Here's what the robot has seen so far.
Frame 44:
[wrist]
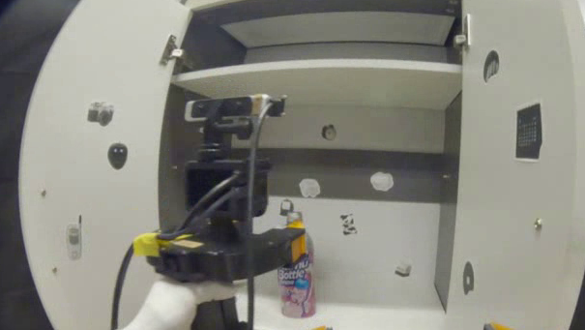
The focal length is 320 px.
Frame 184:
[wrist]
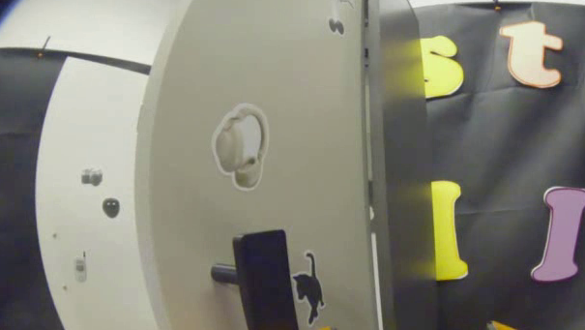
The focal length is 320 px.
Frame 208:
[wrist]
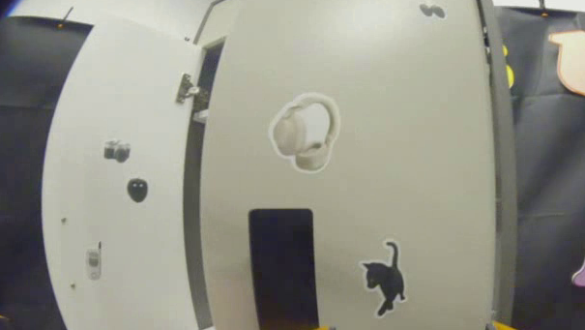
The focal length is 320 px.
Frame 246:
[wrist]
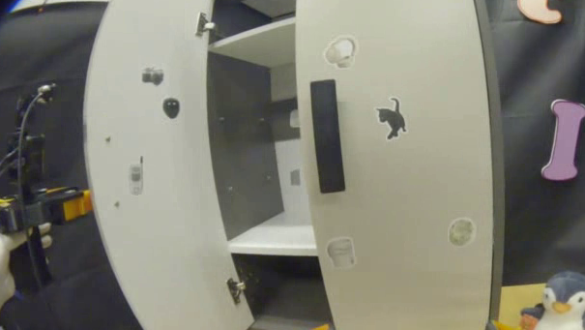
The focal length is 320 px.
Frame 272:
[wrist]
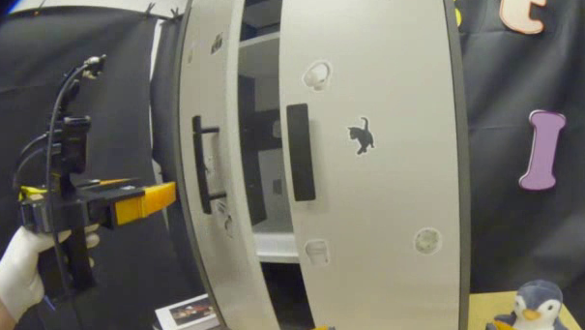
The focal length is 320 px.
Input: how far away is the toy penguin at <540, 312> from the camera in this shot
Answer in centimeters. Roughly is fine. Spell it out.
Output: Thirty-seven centimetres.
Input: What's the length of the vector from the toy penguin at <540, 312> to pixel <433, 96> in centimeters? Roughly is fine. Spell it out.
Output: Forty-nine centimetres.
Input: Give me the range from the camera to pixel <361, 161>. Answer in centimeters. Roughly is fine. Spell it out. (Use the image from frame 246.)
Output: Thirty-eight centimetres.
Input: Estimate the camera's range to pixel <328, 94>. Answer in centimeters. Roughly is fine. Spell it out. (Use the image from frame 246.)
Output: Thirty-seven centimetres.
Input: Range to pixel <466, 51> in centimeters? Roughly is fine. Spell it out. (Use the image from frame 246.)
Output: Thirty-five centimetres.
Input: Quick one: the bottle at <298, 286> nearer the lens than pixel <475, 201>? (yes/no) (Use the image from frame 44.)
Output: No.
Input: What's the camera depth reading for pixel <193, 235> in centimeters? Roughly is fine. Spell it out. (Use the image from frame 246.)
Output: Fifty-three centimetres.
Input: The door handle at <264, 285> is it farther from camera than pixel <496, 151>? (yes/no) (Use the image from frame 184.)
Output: No.
